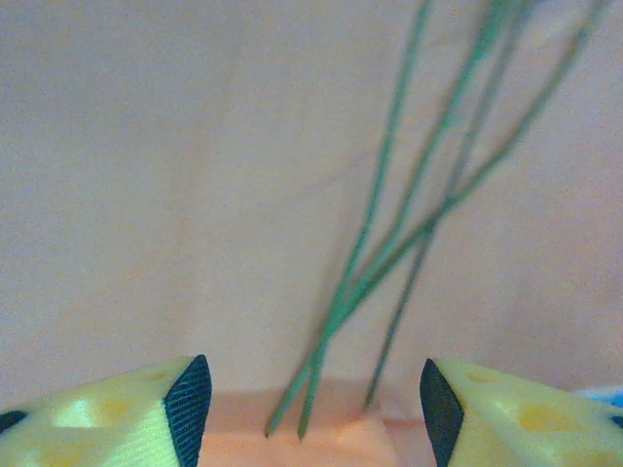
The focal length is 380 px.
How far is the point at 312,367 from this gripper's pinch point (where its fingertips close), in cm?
15.9

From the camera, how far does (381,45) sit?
218mm

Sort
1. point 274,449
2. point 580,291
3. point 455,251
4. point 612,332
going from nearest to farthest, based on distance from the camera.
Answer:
point 274,449 → point 455,251 → point 580,291 → point 612,332

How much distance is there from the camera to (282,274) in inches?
8.61

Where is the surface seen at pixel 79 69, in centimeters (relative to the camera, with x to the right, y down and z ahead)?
(-9.4, -6.6, 15.3)

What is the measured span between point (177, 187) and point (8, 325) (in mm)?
91

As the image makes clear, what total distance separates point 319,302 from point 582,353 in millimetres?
379

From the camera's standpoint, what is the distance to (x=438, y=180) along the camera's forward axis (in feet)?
0.865

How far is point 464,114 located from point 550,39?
107 millimetres

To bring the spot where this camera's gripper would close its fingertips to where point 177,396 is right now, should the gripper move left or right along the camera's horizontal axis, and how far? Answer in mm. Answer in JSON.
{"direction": "left", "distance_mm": 27}

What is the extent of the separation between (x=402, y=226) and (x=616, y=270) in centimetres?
34.1

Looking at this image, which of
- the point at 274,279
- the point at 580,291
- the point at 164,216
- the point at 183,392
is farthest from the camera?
the point at 580,291

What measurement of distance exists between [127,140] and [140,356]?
10.5 cm

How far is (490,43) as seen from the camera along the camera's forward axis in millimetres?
260

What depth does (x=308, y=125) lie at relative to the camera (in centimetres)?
20.7

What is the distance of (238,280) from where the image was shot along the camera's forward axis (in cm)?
20.6

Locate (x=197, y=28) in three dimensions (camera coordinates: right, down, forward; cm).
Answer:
(-5.1, -9.2, 17.0)

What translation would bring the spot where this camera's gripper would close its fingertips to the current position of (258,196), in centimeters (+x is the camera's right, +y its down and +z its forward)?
(-2.9, -4.9, 10.6)

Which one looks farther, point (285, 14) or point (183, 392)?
point (285, 14)

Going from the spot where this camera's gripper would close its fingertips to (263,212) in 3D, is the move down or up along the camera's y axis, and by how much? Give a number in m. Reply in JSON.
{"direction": "up", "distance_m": 0.041}

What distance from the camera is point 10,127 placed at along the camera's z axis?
0.146 m

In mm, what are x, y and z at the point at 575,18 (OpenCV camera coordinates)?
(209, -170, 300)

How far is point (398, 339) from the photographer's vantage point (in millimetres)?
278

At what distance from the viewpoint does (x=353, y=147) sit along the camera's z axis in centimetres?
22.4

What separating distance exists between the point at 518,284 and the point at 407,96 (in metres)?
0.210

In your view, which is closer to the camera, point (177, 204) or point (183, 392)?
point (183, 392)

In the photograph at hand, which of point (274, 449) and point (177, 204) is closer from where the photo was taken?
point (177, 204)
